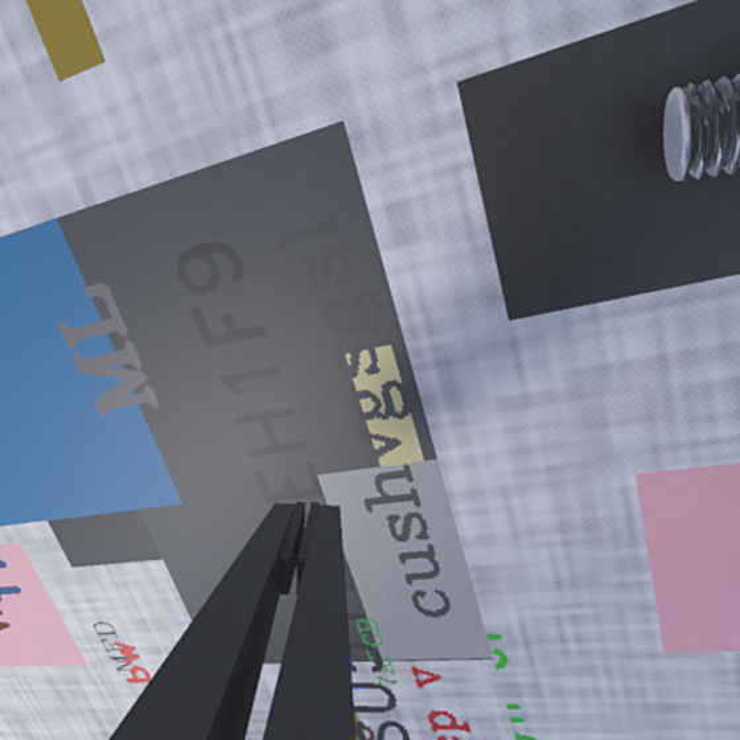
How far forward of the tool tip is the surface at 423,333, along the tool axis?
Approx. 0.3in

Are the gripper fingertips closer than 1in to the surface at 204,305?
Nope

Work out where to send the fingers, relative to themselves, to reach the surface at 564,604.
Right: 2.4in, then down: 1.1in, then forward: 0.6in

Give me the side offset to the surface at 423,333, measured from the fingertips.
Right: 1.0in

